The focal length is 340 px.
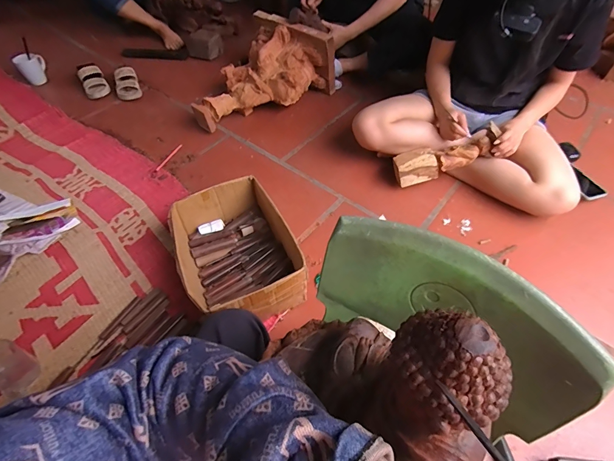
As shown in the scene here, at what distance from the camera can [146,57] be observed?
152.0 centimetres

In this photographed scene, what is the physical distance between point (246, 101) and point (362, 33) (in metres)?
0.519

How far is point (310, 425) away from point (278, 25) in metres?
1.349

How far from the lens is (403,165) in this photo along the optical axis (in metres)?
0.982

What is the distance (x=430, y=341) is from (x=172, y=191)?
100.9 centimetres

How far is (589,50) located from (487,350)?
1.141 m

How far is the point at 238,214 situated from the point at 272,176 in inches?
8.04

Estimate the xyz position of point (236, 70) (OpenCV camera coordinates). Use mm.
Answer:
(-262, -591, 1262)

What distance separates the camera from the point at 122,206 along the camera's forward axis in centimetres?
99.4

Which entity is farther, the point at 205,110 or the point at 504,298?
the point at 205,110

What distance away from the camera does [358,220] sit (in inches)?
14.90

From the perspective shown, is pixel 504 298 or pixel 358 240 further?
pixel 358 240

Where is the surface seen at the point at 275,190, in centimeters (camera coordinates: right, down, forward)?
(-9.8, -12.4, 104.5)

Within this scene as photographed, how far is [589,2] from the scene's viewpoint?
82.5 centimetres

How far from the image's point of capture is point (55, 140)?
1154 millimetres

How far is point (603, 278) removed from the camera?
2.765 ft

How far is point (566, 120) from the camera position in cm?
116.4

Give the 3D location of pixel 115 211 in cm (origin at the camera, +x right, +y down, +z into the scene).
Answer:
(-55.2, -5.5, 98.3)

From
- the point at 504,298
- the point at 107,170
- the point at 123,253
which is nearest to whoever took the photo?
the point at 504,298

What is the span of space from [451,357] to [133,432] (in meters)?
0.195

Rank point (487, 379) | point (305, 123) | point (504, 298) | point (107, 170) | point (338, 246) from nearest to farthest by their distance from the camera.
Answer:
1. point (487, 379)
2. point (504, 298)
3. point (338, 246)
4. point (107, 170)
5. point (305, 123)

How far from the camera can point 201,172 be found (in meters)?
1.081

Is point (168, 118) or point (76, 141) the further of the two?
point (168, 118)
